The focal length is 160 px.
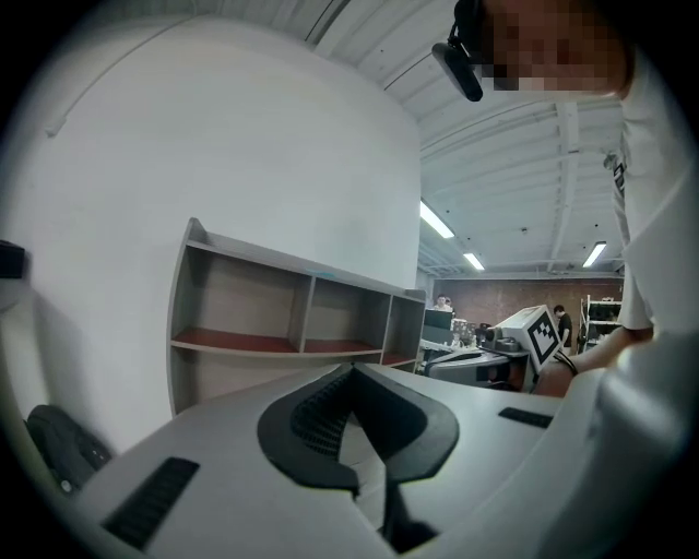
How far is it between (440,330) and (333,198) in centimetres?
272.9

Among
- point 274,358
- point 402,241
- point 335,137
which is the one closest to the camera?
point 274,358

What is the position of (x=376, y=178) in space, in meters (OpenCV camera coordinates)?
(0.145, -0.523, 0.759)

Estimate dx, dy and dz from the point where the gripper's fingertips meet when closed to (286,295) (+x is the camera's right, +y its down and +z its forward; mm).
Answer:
(-203, -5, 395)

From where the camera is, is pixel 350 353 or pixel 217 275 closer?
pixel 217 275

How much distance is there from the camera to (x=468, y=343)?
2202 millimetres

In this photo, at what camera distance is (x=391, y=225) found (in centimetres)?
81.7

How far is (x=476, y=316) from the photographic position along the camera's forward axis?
377.1 centimetres

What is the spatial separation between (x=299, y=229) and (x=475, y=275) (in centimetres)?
513.7

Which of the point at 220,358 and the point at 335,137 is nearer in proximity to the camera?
the point at 220,358

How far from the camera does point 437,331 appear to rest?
2533 mm

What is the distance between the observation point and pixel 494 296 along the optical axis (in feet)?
11.604

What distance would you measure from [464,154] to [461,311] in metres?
4.121

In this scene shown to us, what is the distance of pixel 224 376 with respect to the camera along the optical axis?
38.5 cm

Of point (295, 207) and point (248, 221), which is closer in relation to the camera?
point (248, 221)

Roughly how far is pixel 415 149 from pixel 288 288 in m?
1.368

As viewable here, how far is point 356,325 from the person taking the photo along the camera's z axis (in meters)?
0.658

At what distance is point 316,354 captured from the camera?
0.429 metres

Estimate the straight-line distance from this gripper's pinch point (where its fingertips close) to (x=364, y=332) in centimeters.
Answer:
58.3

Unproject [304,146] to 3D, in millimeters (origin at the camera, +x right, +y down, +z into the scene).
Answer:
(-175, -535, 541)

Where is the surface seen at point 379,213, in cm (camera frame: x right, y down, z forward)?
(15.4, -32.8, 76.7)

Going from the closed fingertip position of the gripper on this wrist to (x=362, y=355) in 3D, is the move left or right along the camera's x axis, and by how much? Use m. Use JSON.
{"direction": "right", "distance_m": 0.050}

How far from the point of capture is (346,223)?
2.153ft

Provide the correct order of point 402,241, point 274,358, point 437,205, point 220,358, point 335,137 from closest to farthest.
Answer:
1. point 220,358
2. point 274,358
3. point 335,137
4. point 402,241
5. point 437,205

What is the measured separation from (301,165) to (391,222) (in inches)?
19.91

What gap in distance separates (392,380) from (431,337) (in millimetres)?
3038

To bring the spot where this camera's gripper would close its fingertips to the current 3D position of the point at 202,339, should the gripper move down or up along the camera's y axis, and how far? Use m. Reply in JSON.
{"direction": "down", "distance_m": 0.086}
